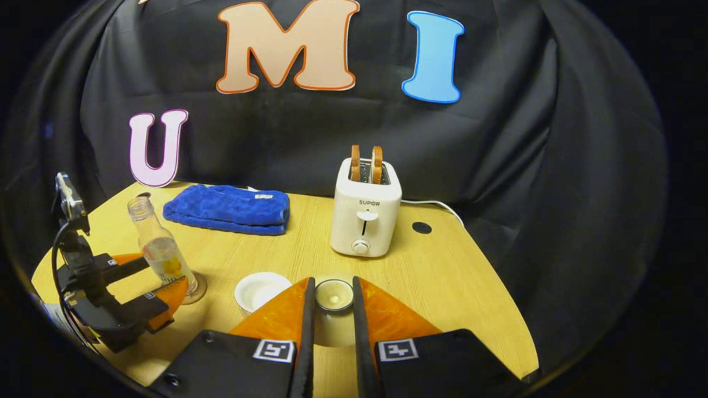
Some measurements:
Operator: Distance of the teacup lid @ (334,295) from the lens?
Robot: 134 mm
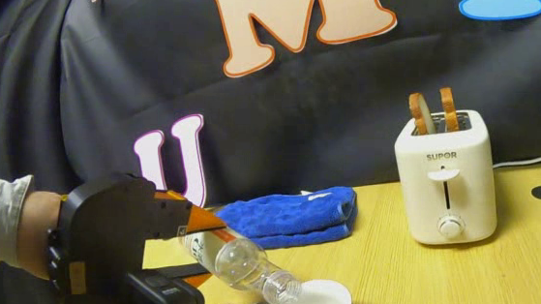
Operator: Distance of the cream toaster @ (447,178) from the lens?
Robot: 302 mm
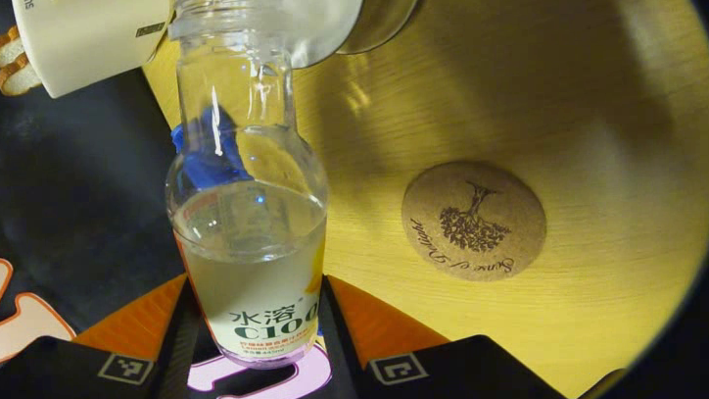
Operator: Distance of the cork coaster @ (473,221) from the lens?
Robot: 180 mm
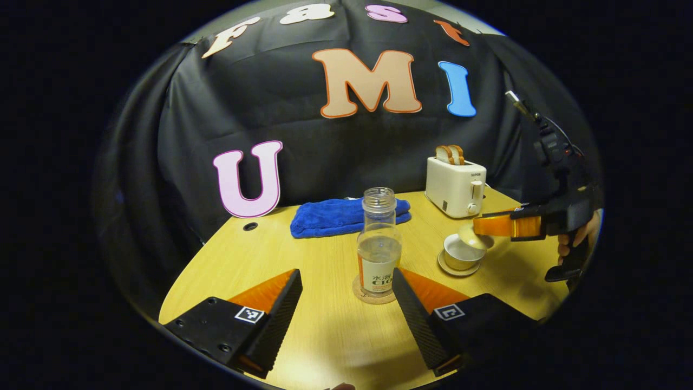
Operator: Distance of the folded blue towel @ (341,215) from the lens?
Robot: 457 mm
